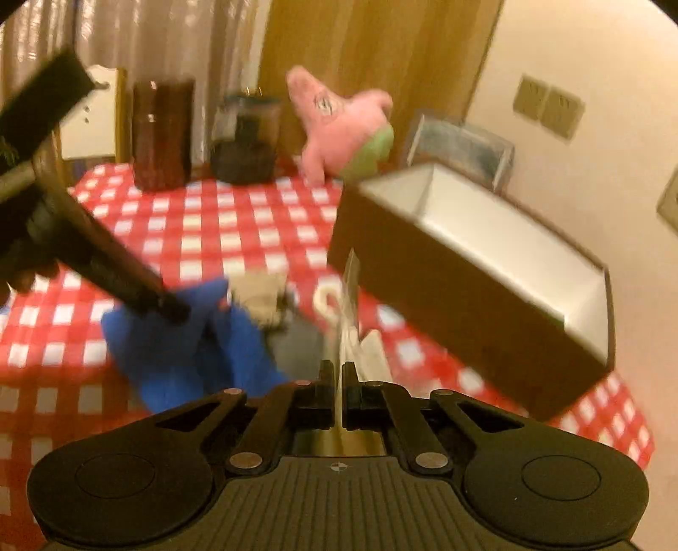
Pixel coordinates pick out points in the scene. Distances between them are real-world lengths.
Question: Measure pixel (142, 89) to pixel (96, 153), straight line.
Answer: 958 mm

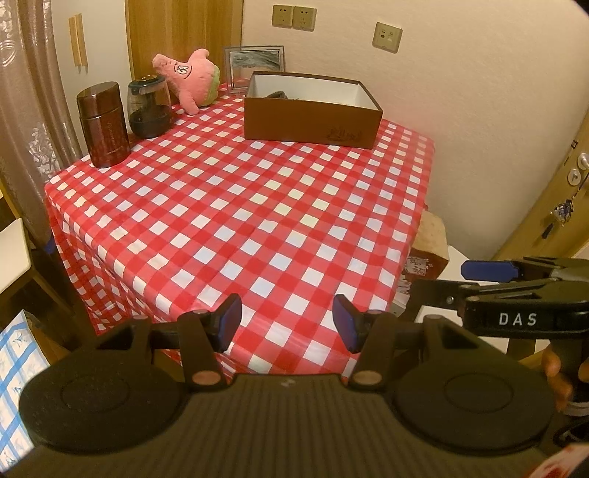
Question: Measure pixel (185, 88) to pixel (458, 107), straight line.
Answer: 843 mm

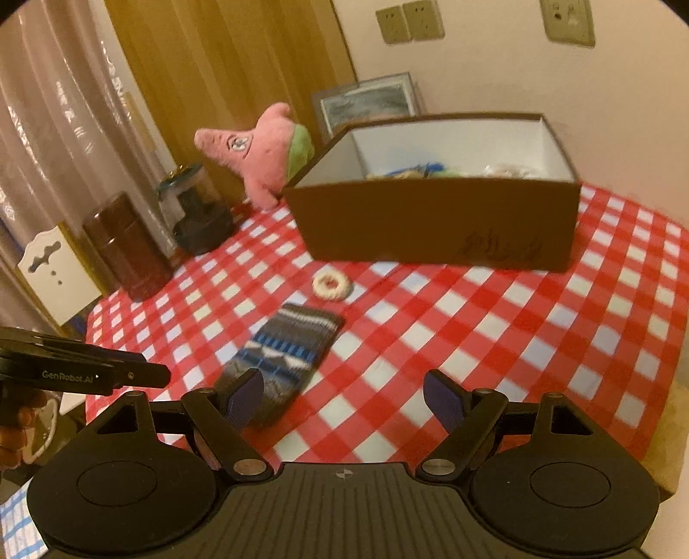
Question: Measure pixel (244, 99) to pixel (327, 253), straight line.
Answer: 444 mm

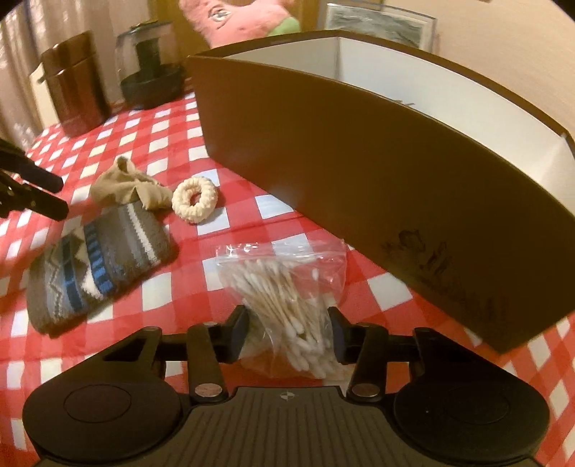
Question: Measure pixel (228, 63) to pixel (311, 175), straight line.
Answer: 105 mm

